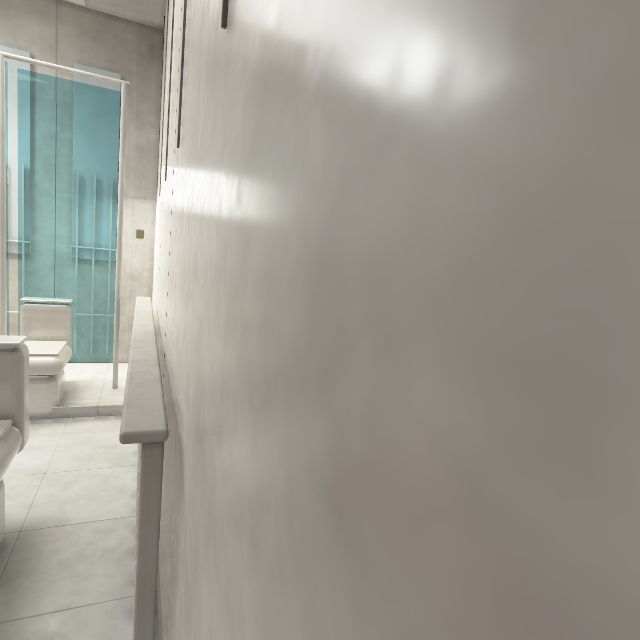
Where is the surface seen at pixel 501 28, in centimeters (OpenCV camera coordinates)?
(5.5, -8.9, 12.8)

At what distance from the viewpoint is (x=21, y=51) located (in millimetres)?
3315

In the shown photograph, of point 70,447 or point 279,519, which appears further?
point 70,447

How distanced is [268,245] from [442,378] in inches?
9.54

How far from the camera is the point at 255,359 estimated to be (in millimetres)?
383

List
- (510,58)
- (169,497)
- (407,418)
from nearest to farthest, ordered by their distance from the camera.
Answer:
1. (510,58)
2. (407,418)
3. (169,497)

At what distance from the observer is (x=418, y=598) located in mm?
155

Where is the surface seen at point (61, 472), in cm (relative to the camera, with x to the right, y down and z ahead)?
(-128.1, 75.6, 208.3)

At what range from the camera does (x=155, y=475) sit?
0.988 meters

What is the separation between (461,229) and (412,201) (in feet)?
0.108

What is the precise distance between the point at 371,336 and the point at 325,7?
21.2 centimetres

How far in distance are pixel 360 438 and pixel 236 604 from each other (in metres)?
0.329

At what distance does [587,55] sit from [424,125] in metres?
0.065

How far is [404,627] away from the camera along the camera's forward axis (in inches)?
6.37

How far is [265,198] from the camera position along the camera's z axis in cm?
37.2

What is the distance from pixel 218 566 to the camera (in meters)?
0.508

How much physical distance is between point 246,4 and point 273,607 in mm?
597

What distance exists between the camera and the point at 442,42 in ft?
0.504

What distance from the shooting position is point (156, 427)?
93.4 cm

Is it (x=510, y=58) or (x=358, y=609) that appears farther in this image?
(x=358, y=609)

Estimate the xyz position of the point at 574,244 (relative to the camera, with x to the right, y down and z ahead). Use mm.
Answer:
(63, -19, 104)

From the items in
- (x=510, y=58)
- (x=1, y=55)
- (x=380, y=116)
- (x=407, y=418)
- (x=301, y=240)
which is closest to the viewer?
(x=510, y=58)

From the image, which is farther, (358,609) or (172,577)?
(172,577)
